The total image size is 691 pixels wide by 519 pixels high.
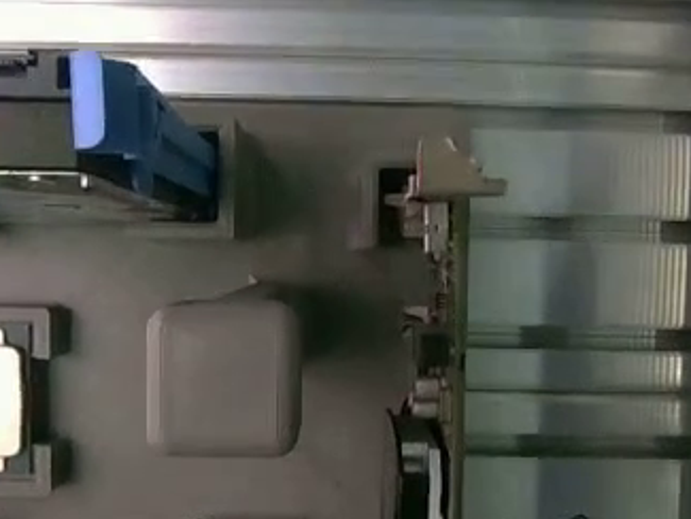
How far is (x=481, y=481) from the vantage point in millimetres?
304

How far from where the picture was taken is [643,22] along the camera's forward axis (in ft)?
0.992

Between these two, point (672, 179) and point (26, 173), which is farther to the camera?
point (672, 179)

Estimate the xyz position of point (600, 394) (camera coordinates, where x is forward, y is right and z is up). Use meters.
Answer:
(0.304, 0.093, -0.050)

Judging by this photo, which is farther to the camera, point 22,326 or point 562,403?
point 562,403

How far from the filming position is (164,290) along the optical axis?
0.296m

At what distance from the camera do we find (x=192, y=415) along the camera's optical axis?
0.157 meters

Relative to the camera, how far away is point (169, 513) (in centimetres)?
29.6

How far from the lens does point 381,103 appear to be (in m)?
0.302

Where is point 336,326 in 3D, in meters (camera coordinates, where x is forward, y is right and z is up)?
(0.298, -0.003, -0.024)

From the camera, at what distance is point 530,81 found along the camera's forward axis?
0.992 ft

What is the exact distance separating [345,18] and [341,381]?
0.129 metres

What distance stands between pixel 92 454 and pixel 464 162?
18.8 cm

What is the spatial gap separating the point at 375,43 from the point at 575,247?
0.103 meters

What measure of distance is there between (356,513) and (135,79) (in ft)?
0.653

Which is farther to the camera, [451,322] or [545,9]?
[545,9]

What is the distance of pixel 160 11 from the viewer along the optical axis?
0.302 metres

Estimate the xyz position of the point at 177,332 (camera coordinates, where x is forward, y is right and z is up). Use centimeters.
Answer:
(15.7, -3.1, -1.4)

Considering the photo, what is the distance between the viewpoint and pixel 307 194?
29.8 cm

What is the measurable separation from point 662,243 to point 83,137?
0.230 metres

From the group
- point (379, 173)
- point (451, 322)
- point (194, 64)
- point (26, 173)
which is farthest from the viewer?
point (194, 64)

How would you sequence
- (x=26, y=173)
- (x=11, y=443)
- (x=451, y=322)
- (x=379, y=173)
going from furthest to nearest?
(x=11, y=443) > (x=379, y=173) > (x=451, y=322) > (x=26, y=173)

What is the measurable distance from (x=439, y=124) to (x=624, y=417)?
0.126 meters
